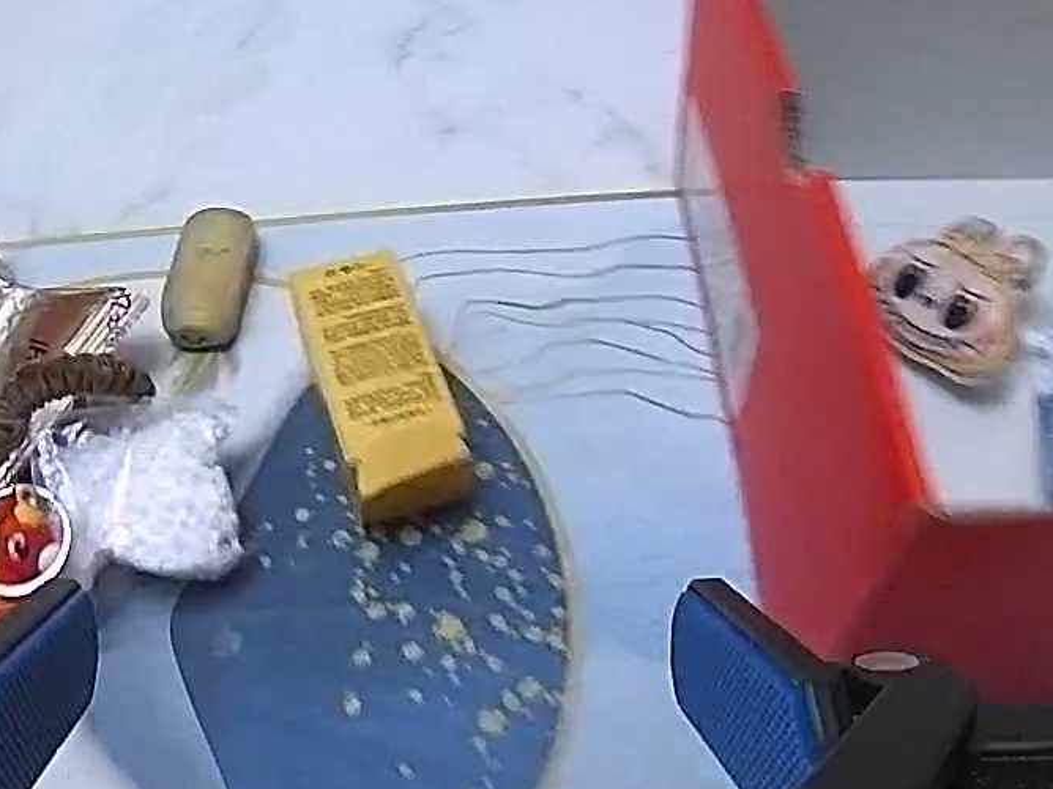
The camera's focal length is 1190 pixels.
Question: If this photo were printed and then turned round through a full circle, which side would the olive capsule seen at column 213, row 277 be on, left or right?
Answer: Left

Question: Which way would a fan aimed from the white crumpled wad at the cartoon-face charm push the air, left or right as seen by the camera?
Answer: Right

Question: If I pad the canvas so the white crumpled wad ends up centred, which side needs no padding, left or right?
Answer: Right

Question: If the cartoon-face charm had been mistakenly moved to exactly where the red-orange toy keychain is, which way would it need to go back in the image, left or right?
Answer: Right

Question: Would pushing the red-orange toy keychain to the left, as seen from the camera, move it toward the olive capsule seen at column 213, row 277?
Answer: No

